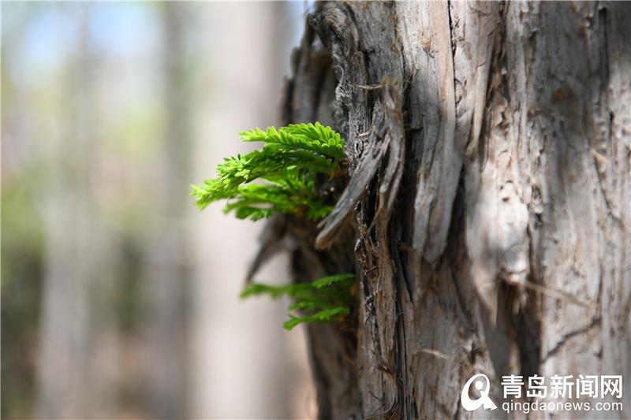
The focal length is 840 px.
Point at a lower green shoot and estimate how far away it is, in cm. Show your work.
Position in the image: (311, 299)
Edge pixels: (240, 296), (352, 299)
Size in pixels = sqrt((352 - 240)^2 + (299 - 296)^2) = 112 px
Physical size: about 4.2 cm
Depth = focal length * physical size / size in pixels = 840 * 4.2 / 112 = 31.5 cm
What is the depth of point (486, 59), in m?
0.259
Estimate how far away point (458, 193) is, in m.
0.256
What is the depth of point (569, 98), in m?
0.251
